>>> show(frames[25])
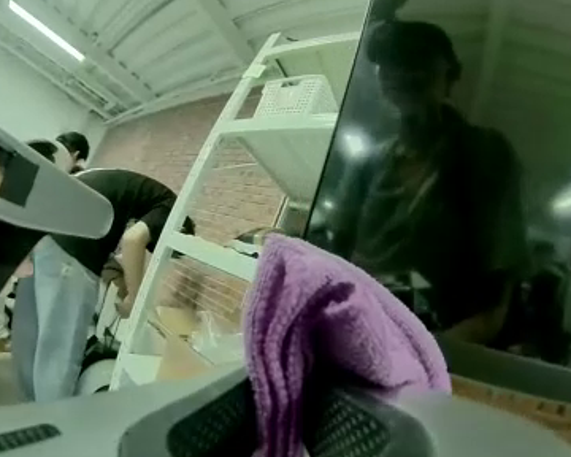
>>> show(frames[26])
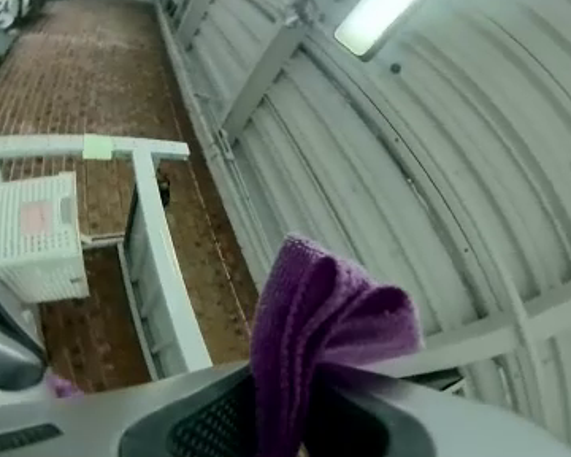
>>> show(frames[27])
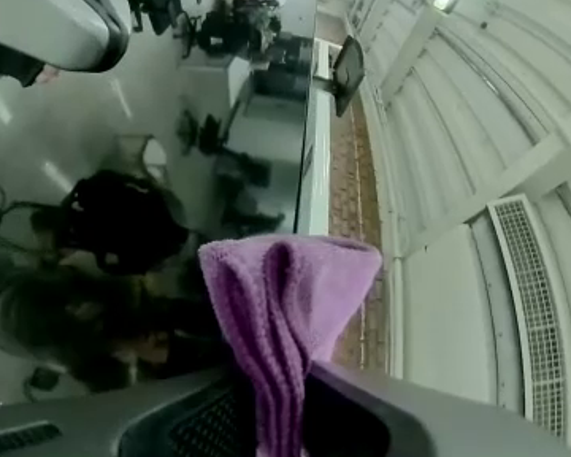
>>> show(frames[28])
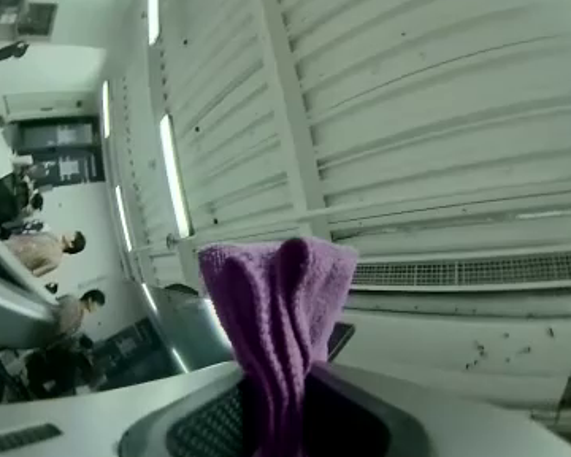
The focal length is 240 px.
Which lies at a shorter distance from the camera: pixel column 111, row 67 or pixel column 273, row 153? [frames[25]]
pixel column 273, row 153

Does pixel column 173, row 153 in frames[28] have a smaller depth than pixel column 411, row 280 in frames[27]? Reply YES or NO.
NO

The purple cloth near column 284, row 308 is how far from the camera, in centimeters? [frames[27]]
8

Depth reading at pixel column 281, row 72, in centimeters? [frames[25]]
99

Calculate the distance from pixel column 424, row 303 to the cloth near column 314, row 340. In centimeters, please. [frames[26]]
123

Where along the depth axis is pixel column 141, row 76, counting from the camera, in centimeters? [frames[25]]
283

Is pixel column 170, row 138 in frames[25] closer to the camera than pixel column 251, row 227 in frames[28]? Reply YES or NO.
NO

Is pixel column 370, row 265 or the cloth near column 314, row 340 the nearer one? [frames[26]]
cloth near column 314, row 340

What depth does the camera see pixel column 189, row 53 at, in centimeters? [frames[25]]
224

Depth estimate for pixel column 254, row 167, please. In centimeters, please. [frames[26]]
193

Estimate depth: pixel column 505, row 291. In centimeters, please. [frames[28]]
73

